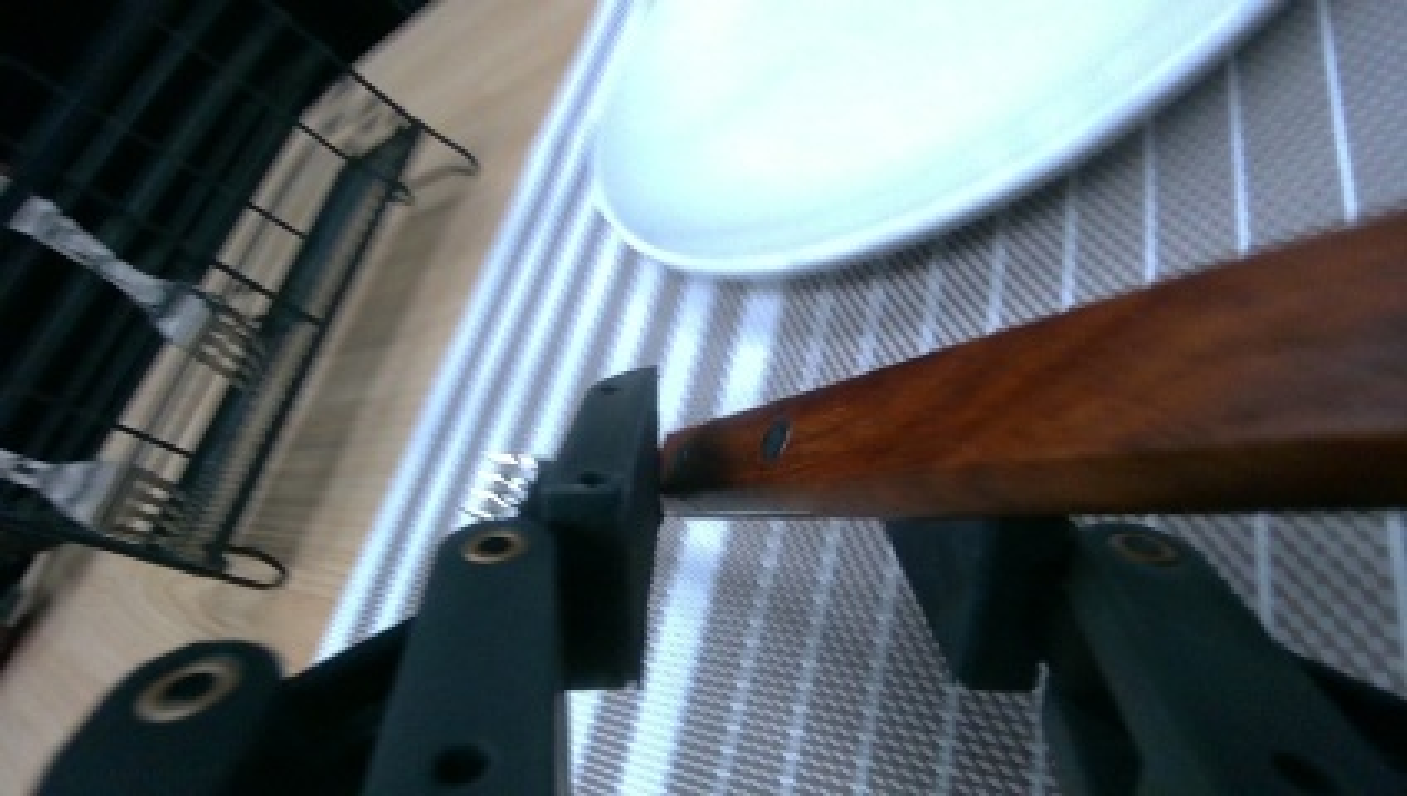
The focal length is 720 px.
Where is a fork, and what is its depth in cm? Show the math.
Position in the image: (111, 495)
Edge pixels: (83, 524), (98, 463)
Span in pixels = sqrt((98 - 83)^2 + (524 - 463)^2) = 63 px
Physical span ≈ 2.1 cm
Distance = focal length * physical span / span in pixels = 720 * 2.1 / 63 = 24.0 cm
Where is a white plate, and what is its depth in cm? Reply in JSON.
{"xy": [824, 124], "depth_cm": 18.8}
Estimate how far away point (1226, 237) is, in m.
0.114
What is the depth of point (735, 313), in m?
0.180
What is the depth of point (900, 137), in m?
0.168
